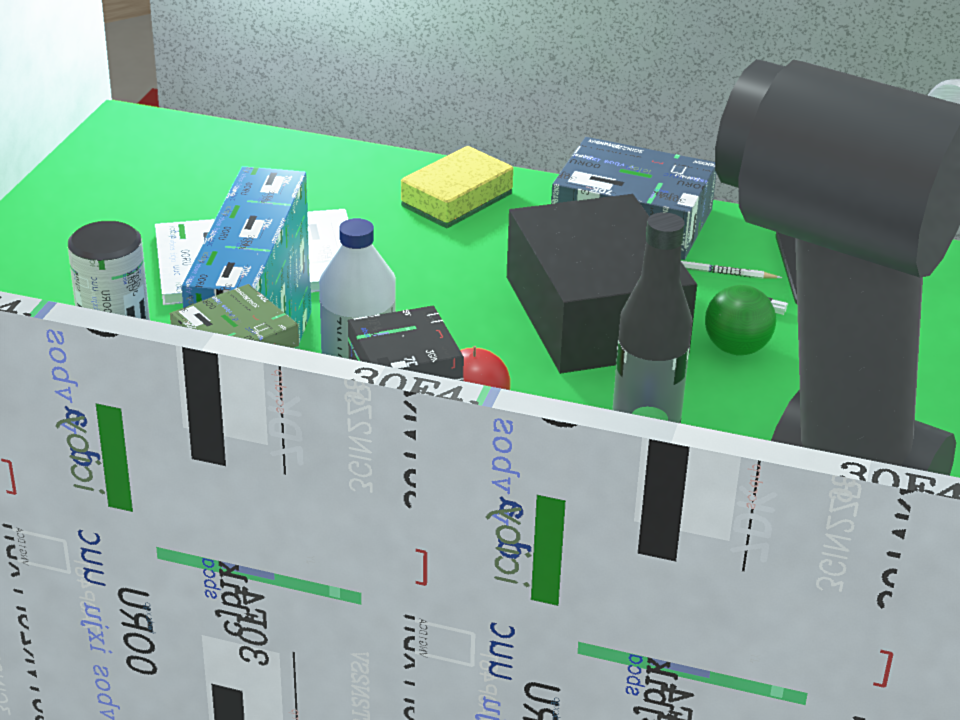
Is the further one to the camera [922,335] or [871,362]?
[922,335]

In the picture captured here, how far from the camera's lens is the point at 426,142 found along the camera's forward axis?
2189 mm

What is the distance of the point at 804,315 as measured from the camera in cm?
114.4

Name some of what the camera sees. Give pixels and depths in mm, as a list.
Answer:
- box [580, 274]: 1640 mm
- pencil [728, 270]: 1793 mm

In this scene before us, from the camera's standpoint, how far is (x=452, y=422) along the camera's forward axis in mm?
1064

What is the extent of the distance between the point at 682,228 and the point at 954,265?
51.8 cm

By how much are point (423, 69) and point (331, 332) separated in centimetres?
67.3

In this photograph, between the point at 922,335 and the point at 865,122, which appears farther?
the point at 922,335

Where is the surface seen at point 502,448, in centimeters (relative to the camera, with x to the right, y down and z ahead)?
(1.4, 5.3, 106.4)

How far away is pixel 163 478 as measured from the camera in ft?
3.81

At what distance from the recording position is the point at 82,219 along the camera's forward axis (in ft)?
6.09

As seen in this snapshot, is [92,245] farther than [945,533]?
Yes

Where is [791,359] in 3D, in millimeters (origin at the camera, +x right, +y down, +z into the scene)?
(295, 0, 1677)

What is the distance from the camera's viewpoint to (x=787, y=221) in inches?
41.24

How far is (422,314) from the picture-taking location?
4.404 ft

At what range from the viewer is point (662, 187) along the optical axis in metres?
1.82

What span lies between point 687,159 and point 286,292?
1.659 feet

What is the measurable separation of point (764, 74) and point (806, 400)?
0.984 ft
